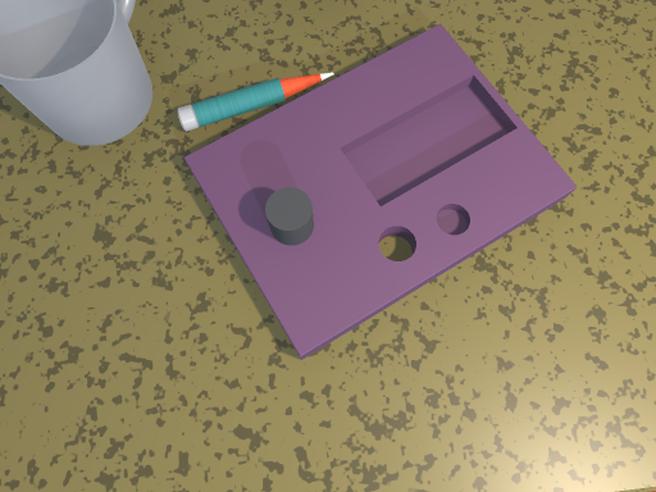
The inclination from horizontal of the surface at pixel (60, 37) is 86 deg.
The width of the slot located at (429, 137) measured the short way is 4.0 cm.
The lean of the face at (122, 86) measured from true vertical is 3 deg.
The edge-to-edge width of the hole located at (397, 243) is 1.9 cm.
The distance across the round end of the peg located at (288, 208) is 2.2 cm.
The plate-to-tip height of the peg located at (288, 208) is 2.1 cm.
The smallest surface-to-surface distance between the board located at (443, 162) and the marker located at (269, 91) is 0.7 cm.
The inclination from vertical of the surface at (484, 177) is 90 deg.
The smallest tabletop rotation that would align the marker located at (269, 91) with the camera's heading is 71 deg.
